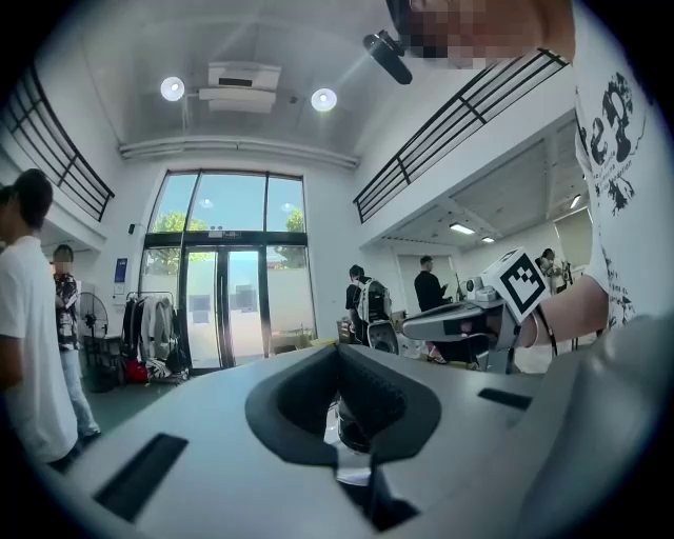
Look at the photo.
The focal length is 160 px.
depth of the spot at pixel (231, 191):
3.21 m
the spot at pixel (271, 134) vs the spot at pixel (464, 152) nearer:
the spot at pixel (464, 152)
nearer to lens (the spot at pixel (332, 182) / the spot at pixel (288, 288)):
the spot at pixel (288, 288)
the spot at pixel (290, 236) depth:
3.49 m
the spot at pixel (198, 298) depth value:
2.52 m
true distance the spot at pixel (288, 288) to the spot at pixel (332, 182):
3.06 m
